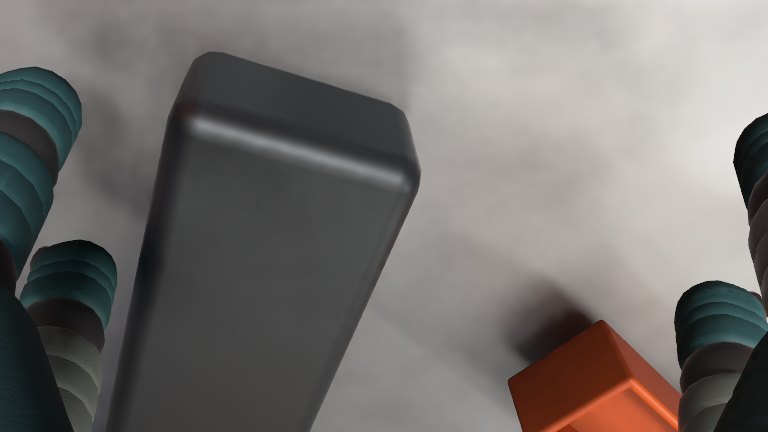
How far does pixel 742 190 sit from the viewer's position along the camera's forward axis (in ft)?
0.352

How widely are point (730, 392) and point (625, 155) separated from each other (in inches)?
2.96

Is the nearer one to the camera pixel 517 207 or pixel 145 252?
pixel 145 252

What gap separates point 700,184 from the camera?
174 millimetres

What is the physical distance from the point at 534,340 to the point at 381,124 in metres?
0.098

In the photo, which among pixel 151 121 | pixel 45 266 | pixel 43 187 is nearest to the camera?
pixel 43 187

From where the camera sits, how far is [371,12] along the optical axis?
0.466ft

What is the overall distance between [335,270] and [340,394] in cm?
8.4

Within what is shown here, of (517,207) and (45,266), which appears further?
(517,207)

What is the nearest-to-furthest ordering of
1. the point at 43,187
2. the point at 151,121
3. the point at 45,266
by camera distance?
the point at 43,187, the point at 45,266, the point at 151,121

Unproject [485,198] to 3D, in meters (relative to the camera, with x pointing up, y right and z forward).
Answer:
(0.005, 0.026, 0.171)

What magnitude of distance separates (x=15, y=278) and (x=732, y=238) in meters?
0.177

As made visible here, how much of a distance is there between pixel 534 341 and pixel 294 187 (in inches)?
4.27

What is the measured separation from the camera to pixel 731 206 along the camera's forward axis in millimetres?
179

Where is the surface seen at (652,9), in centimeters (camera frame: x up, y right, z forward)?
(4.6, 5.9, 14.7)

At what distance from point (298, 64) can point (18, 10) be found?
5.8 cm

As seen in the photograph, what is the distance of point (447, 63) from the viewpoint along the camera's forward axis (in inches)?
5.89

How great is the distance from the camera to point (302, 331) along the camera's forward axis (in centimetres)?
14.6

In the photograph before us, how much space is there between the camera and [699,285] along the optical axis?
13.4 centimetres

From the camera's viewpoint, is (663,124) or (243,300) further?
(663,124)

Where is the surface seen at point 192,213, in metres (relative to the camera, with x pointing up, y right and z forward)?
(0.000, -0.037, 0.127)

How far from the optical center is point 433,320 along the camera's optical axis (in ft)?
0.635

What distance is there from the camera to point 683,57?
0.154 meters
